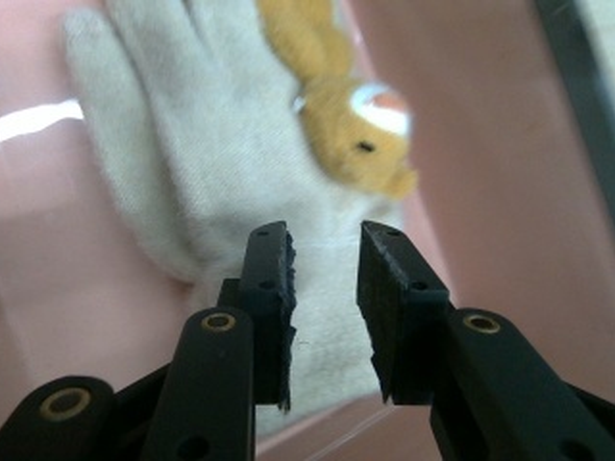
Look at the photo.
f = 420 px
What's the z-distance of the cream glove at (198, 173) from the camera? I need it in cm.
=> 11.2 cm
